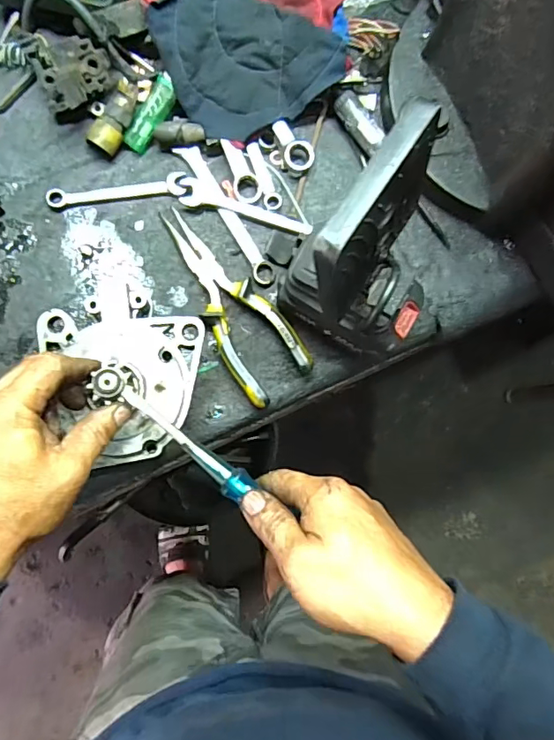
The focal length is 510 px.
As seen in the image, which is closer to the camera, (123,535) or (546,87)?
(546,87)

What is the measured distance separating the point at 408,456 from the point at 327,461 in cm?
20.6

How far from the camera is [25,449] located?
30.7cm

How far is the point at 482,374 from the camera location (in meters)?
1.27

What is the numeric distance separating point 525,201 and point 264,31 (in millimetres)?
280

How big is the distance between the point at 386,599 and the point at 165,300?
1.057ft

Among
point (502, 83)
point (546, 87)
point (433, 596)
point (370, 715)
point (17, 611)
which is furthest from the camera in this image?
point (17, 611)

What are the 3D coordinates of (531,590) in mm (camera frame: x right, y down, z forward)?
(641, 554, 1291)

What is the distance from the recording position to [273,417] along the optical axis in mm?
503

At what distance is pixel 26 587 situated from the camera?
3.957 ft

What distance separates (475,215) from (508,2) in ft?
0.55

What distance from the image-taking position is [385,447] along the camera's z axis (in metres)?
1.30

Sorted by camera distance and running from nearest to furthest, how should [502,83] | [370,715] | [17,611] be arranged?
[370,715]
[502,83]
[17,611]

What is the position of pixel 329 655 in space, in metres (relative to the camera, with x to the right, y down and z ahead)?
(0.051, 0.275, 0.495)

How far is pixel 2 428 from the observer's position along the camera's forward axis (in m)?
0.30

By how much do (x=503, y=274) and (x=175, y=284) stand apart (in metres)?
0.31

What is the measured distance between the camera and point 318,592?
284 mm

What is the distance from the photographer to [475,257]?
19.41 inches

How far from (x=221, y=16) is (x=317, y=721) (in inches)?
21.49

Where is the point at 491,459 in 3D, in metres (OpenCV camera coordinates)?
(0.538, 0.224, 1.285)

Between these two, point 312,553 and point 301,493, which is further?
point 301,493

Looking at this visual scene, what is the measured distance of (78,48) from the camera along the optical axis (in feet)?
1.44

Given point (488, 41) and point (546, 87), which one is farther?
point (488, 41)
